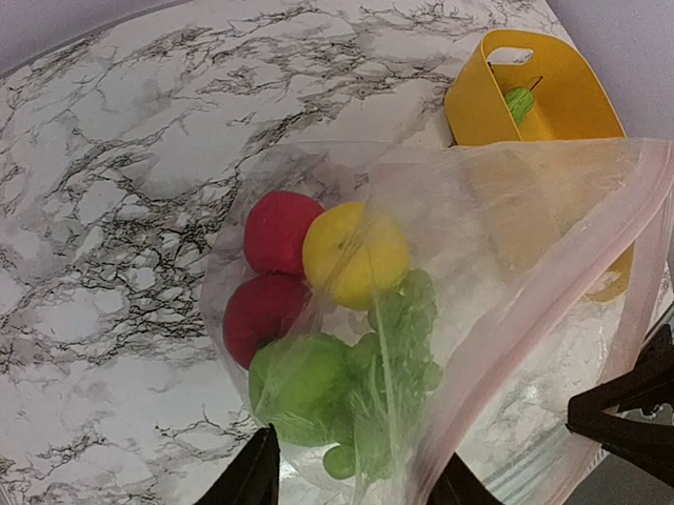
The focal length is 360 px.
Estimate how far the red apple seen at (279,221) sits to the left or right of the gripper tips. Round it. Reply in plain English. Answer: Laterally, the red apple seen at (279,221) lies away from the gripper tips by 0.05 m to the left.
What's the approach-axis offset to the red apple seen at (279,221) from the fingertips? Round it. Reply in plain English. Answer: Moving straight along its axis, the tool tip reaches the level of the red apple seen at (279,221) after 0.20 m.
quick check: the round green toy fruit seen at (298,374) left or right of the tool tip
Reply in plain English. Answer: The lateral correction needed for the round green toy fruit seen at (298,374) is to the left.
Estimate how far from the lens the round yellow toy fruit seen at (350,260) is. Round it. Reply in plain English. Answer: From the lens, the round yellow toy fruit seen at (350,260) is about 0.23 m away.
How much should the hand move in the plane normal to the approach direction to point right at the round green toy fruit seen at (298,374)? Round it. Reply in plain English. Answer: The in-plane displacement from the gripper axis to the round green toy fruit seen at (298,374) amounts to 0.03 m to the left and 0.05 m down.
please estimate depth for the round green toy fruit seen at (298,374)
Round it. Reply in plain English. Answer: The distance from the camera to the round green toy fruit seen at (298,374) is 0.20 m.
